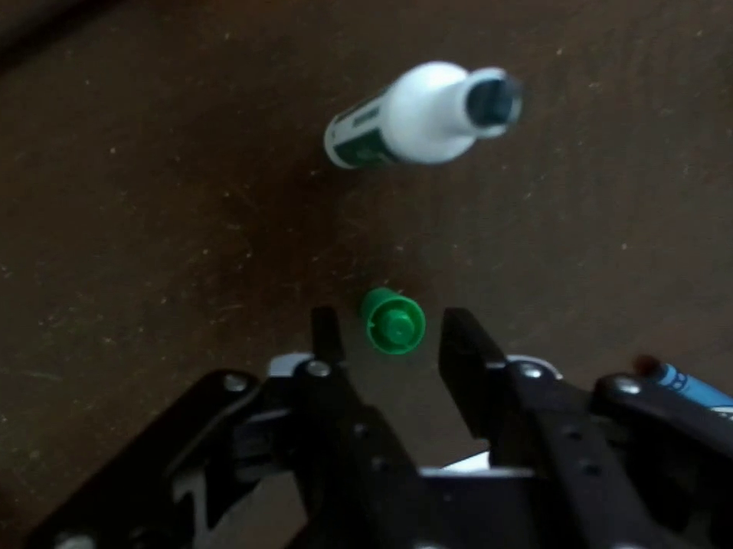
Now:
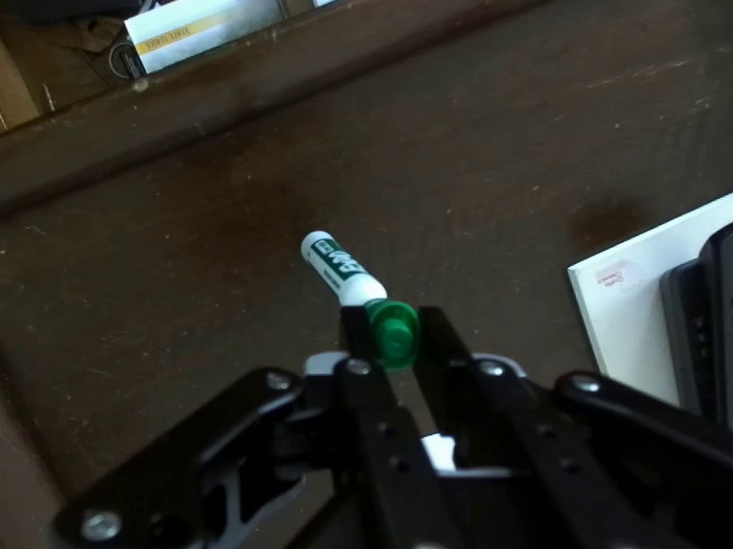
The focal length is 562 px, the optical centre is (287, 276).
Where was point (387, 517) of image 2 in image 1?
on the gripper
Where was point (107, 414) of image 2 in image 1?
[65, 438]
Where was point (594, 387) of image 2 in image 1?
on the gripper
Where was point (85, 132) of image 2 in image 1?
out of view
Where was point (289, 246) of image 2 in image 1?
[306, 143]
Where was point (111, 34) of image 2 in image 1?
out of view
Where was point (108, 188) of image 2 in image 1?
[9, 83]
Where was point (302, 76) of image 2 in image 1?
out of view
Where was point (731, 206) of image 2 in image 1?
out of view
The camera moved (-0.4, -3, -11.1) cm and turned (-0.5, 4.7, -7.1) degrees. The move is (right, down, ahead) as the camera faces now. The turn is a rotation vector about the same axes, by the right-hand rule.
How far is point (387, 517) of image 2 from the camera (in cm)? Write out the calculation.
Match in image 1: it moves with the camera, so can't triangulate
Depth ≈ 7.5 cm
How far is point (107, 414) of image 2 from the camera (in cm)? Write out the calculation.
Match in image 1: (65, 438)
Lens distortion: small
With the camera's turn undone = (65, 438) rotated by (0.5, -4.7, 7.1) degrees = (-9, 406)
Parallax in x = -9 − 107 = -116 px
Pixels from centre = -9 − 287 = -296 px
Depth = (focal length × move right − pixels from centre × move ahead) / parallax = (562 × (-0.4) − (-296) × (-11.1)) / (-116) = (-224.8 − 3285.6) / (-116) = -3510.4 / (-116) = 30.3 cm
